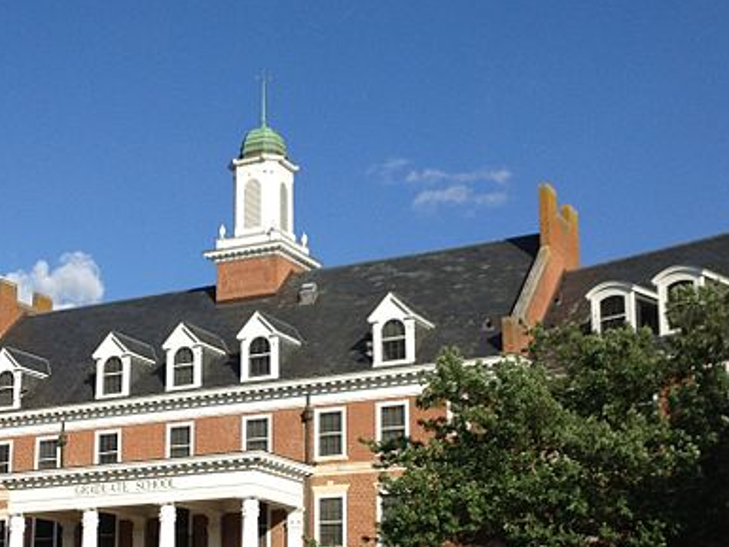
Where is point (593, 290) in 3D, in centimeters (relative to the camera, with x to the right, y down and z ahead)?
(676, 54, 4375)

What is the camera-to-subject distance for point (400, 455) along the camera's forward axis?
1367 inches

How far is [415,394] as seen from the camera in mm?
44956

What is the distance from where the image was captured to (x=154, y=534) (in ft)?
154

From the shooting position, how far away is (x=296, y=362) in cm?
4819

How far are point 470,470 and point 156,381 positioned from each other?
63.6ft

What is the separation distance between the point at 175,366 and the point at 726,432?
23144 millimetres

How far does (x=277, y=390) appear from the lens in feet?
154

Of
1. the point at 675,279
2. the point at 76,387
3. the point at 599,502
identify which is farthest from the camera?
the point at 76,387

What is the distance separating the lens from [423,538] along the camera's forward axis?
107ft

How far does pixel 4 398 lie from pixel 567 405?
25.0 m

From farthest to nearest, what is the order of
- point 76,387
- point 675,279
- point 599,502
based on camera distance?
point 76,387 > point 675,279 > point 599,502

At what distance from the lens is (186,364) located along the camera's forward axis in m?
49.3

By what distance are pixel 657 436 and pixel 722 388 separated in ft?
6.07

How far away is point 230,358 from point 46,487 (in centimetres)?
809

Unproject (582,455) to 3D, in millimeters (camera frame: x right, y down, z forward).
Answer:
(4674, 3927, 31462)

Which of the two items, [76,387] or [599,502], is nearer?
[599,502]

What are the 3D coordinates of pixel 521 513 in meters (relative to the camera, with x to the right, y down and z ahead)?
(3.49, 5.36, 32.30)

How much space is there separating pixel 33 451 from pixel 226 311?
8741mm

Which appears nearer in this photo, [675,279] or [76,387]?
[675,279]

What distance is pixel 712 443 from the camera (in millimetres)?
30810

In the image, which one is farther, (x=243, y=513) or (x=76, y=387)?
(x=76, y=387)

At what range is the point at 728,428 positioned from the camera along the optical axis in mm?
30830
